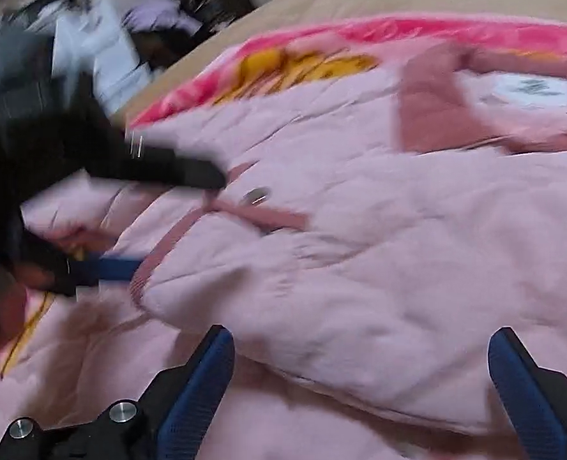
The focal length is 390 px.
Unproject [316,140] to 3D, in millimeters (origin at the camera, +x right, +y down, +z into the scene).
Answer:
(26, -74, 318)

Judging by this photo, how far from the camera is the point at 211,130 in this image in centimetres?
38.3

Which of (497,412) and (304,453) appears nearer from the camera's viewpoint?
(497,412)

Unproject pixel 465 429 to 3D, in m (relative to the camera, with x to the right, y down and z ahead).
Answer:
(0.061, 0.071, 0.113)

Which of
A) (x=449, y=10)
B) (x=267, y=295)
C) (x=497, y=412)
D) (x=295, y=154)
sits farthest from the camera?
(x=449, y=10)

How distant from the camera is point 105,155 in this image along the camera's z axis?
0.117m

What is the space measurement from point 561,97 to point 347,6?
2.341ft

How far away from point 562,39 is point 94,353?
2.021 ft

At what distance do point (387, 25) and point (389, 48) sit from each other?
0.085 metres

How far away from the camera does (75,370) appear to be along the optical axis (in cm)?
22.2

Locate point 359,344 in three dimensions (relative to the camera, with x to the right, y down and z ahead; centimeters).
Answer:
(2.7, 4.3, 13.9)

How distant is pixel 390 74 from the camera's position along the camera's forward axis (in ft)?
1.143

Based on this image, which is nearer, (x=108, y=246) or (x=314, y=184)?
(x=314, y=184)

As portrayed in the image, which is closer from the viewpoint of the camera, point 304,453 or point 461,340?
point 461,340

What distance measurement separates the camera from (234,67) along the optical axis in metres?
0.537

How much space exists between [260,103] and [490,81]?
0.234m

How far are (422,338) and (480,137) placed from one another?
180 millimetres

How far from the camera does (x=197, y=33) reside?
5.240 ft

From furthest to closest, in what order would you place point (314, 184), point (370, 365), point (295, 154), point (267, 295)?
point (295, 154), point (314, 184), point (267, 295), point (370, 365)

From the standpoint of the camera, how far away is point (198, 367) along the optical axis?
9.8cm

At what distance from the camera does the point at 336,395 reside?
0.146m

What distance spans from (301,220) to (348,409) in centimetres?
9.4

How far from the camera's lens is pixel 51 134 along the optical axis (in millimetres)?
104
